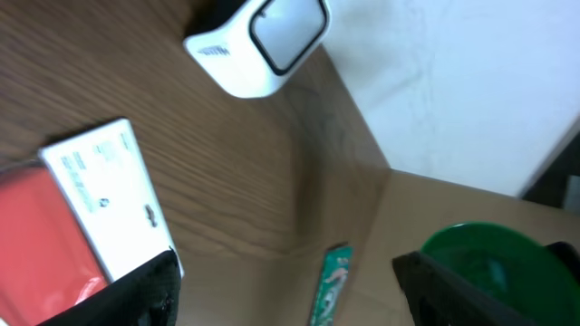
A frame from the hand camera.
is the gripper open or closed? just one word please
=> open
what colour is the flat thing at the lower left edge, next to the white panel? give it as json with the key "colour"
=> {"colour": "red"}
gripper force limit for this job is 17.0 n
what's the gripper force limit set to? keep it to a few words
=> 17.0 n
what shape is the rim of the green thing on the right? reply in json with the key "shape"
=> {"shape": "round"}
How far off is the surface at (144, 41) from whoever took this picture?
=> 243 mm.
